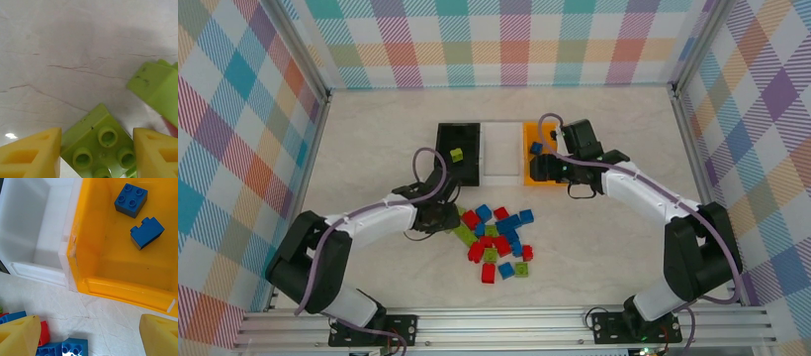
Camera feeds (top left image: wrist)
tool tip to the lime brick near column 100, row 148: 0.006 m
